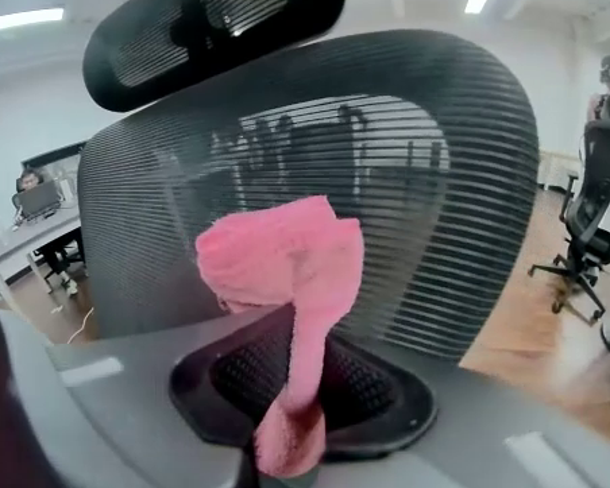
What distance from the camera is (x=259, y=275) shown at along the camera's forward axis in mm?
103

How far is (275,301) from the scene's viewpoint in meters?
0.107

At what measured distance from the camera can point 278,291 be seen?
105 mm

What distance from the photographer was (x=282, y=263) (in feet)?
0.332

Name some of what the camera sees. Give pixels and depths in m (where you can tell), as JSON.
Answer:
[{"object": "mesh backrest", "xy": [416, 194]}, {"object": "cloth", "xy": [281, 274], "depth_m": 0.103}]

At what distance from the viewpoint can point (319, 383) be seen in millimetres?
108
